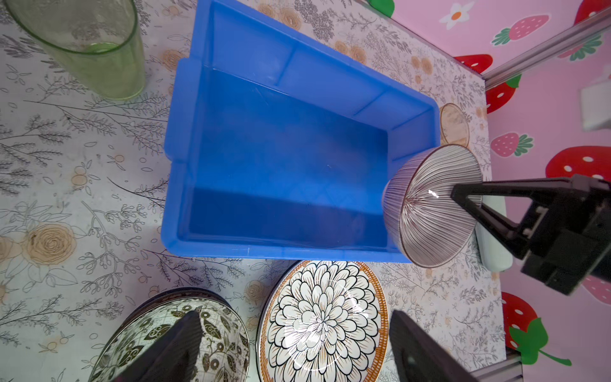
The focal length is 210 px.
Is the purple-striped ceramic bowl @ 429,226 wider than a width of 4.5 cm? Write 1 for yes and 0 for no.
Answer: 1
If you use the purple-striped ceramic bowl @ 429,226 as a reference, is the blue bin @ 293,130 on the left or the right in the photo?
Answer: left
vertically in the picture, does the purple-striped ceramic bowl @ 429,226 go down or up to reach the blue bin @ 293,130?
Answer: up
